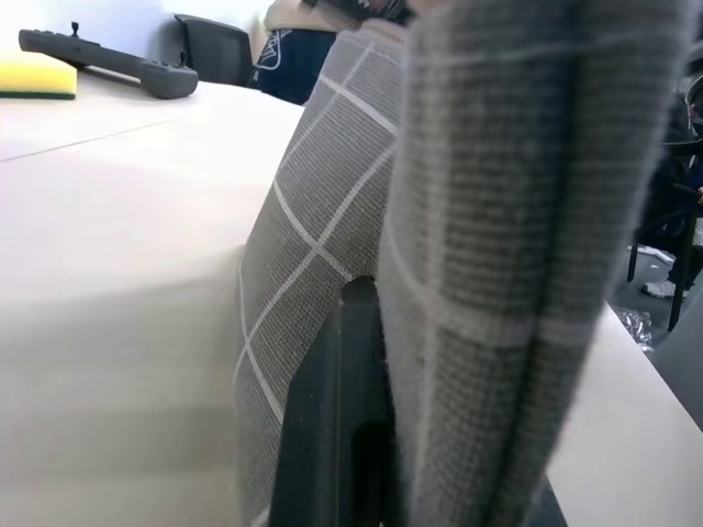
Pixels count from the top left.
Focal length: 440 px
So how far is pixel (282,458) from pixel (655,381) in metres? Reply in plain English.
That's roughly 0.23 m.
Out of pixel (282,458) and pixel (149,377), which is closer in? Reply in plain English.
Pixel (282,458).
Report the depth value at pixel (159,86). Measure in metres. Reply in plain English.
It's about 0.51 m away.
